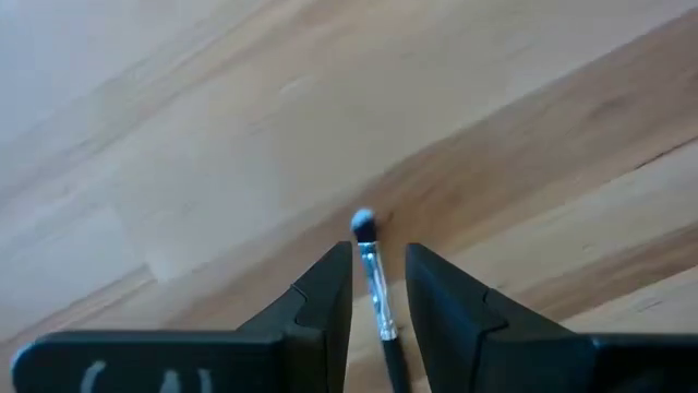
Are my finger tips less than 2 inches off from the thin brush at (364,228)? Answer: yes
